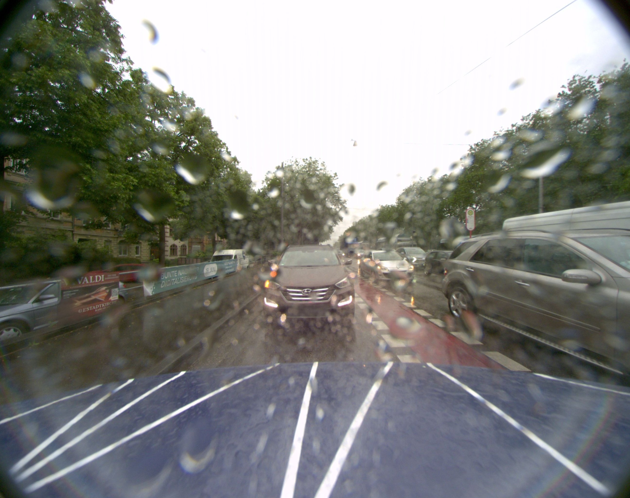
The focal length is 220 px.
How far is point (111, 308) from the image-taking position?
4945 mm

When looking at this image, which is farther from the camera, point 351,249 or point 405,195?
point 405,195

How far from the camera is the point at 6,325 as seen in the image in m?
3.26

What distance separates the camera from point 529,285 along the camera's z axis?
2981 mm

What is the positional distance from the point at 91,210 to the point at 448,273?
1204cm

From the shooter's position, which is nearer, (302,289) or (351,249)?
(302,289)

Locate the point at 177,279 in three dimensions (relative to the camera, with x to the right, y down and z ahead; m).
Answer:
(-4.66, 0.94, 7.41)

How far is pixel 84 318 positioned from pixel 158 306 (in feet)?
6.09

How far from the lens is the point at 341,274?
4796 millimetres

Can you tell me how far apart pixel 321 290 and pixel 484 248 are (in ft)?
10.3

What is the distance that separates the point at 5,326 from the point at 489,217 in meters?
53.7

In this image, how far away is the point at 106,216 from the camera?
8.95 m

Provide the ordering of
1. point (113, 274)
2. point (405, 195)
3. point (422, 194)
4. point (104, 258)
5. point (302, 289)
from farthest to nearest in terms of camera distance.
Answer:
1. point (405, 195)
2. point (422, 194)
3. point (104, 258)
4. point (113, 274)
5. point (302, 289)

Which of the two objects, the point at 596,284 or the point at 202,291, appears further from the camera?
the point at 202,291

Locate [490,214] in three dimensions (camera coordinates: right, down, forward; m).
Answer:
(28.08, -5.97, 35.59)

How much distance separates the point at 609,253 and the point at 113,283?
8.51 m

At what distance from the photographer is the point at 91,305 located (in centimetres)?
448

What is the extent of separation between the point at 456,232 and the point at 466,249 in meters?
60.0

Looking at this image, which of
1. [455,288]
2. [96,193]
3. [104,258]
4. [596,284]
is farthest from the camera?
[104,258]

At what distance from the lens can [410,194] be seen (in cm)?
6782

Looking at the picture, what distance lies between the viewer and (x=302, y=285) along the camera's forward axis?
13.7 ft

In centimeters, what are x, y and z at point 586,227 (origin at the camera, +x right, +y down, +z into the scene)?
(605, -52, 495)

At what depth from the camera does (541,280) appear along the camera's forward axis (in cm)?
299
